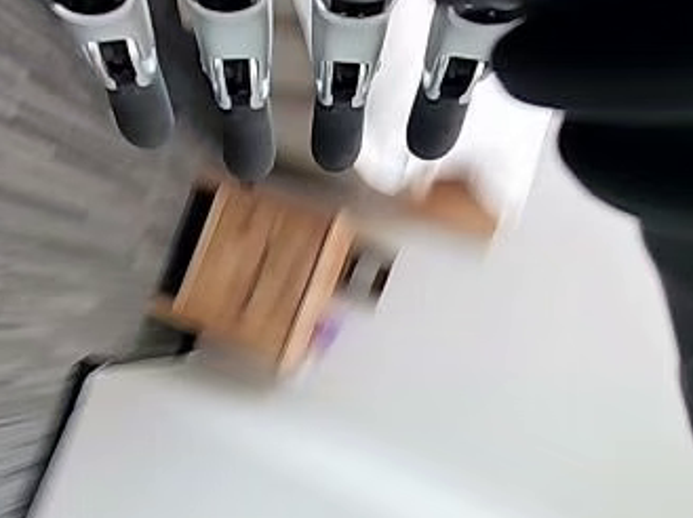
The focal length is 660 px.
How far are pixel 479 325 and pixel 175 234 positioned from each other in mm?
867

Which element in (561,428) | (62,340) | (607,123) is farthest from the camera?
(561,428)

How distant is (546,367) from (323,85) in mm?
1764

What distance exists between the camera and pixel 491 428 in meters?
1.807

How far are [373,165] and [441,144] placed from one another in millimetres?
1044

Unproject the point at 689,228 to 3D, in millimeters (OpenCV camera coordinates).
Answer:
(43, -4, 83)

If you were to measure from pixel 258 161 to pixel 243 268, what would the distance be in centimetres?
151.1

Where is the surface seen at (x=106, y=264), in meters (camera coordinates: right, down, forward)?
(-0.529, 0.013, 1.446)

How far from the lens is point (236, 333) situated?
1656 mm

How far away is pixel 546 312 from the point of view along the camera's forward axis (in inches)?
71.64

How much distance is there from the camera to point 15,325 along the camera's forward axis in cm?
122.3

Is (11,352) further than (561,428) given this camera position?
No

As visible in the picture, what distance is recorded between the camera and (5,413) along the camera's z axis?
128.0cm

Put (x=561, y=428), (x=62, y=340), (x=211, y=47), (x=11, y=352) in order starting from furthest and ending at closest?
(x=561, y=428), (x=62, y=340), (x=11, y=352), (x=211, y=47)

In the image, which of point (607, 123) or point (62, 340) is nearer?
point (607, 123)

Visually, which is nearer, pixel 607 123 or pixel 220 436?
pixel 607 123

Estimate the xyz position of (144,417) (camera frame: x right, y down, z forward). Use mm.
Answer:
(-447, 352, 1429)

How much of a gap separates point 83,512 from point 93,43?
5.016 feet

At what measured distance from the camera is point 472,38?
0.131 m

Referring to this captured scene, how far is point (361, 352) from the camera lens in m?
1.900

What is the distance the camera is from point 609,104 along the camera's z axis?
2.93 inches

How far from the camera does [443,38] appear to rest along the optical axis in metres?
0.138

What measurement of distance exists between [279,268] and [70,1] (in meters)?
1.552
